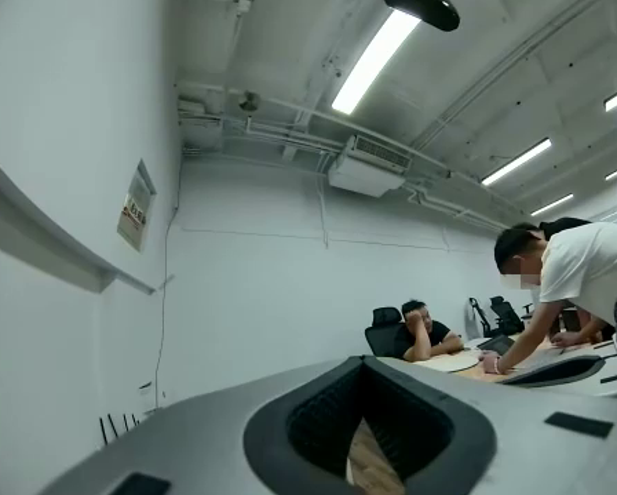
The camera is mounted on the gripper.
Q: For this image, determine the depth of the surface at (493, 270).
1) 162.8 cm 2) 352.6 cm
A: 2
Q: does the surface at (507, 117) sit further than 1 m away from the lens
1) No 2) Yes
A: 2
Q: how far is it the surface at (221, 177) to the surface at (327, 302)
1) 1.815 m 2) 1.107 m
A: 1
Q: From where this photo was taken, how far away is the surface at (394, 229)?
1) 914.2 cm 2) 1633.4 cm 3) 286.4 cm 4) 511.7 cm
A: 3
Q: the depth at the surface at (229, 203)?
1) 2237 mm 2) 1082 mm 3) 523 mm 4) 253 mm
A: 1
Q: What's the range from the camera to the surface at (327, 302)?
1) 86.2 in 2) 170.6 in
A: 1
